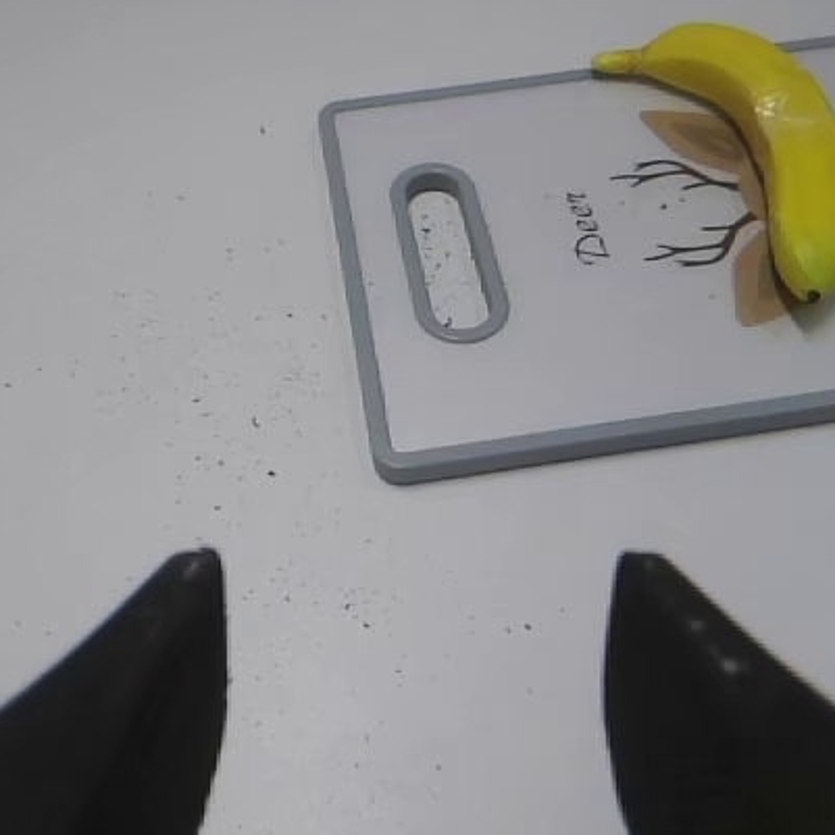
Operator: Operator question: is the board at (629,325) to the gripper's left in this view? Return a boolean.
Robot: False
Operator: what's the forward distance to the board from the fingertips along the gripper's pointing direction
(Unit: millimetres)
Robot: 311
